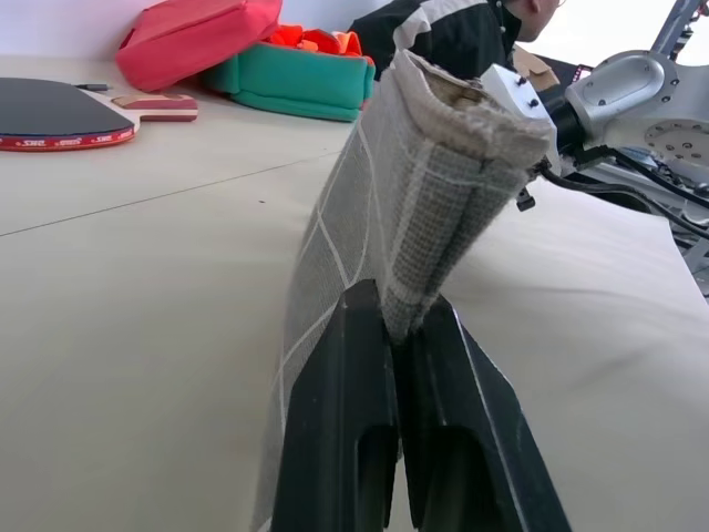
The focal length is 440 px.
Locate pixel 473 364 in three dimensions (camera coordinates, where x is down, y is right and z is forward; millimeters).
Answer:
(14, 18, 64)

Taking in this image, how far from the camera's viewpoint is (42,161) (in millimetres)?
303

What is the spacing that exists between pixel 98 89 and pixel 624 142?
1.732 ft

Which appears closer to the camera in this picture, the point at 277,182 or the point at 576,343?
the point at 576,343

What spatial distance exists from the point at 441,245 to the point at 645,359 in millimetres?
282

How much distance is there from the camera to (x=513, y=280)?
32.3 cm

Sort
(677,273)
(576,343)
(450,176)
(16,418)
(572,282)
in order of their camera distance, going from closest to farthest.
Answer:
1. (450,176)
2. (16,418)
3. (576,343)
4. (572,282)
5. (677,273)

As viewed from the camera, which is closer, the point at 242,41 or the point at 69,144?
the point at 69,144

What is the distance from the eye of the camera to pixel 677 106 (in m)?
0.28

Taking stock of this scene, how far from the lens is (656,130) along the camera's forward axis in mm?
286

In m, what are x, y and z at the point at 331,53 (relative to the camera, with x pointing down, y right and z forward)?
(-0.307, -0.029, 0.621)

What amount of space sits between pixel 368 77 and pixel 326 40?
7.8cm

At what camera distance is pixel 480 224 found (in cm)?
6.4

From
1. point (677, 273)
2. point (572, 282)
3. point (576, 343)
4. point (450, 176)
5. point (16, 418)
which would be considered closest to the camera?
point (450, 176)

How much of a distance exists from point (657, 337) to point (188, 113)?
47.7 centimetres

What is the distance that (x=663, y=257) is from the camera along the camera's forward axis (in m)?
0.49

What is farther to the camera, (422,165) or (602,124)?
(602,124)

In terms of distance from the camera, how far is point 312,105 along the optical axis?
60.9 centimetres

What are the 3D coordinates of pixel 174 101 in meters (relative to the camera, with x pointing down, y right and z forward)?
(-0.177, -0.187, 0.458)

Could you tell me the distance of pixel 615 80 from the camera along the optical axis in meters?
0.29

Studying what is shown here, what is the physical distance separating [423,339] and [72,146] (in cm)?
36.0

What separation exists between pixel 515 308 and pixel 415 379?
247mm

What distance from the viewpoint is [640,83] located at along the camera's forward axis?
28.4 centimetres
